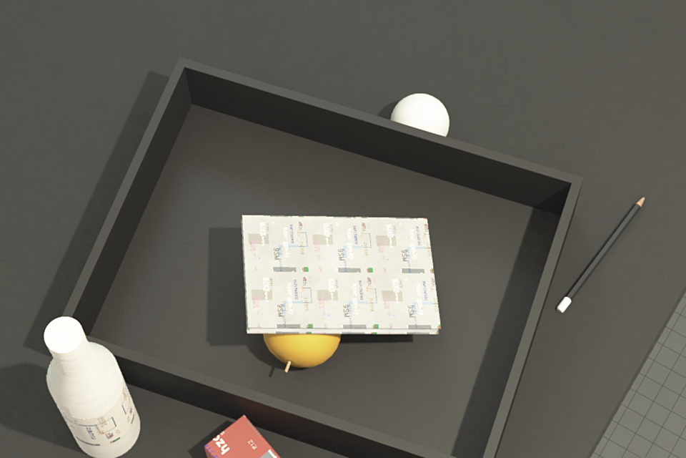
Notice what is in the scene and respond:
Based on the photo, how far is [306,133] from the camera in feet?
5.185

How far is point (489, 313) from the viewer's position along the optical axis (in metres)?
1.510

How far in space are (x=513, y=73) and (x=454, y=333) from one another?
0.943 ft

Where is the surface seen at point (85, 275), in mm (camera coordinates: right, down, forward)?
(-231, 42, 1454)

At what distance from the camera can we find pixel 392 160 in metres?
1.569

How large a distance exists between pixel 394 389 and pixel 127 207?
298mm

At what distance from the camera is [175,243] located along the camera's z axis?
5.069 feet

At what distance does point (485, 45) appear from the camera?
5.367 feet

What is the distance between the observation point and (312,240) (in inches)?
57.77

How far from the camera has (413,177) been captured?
1571 mm

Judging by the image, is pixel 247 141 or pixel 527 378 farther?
pixel 247 141

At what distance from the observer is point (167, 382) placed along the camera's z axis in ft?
4.729

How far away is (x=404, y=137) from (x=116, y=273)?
0.300m

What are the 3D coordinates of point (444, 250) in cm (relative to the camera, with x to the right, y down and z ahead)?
(9.6, 2.1, 153.8)

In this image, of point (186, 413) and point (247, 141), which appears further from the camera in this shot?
point (247, 141)

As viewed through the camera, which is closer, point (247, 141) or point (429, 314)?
point (429, 314)

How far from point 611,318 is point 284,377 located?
0.309 meters
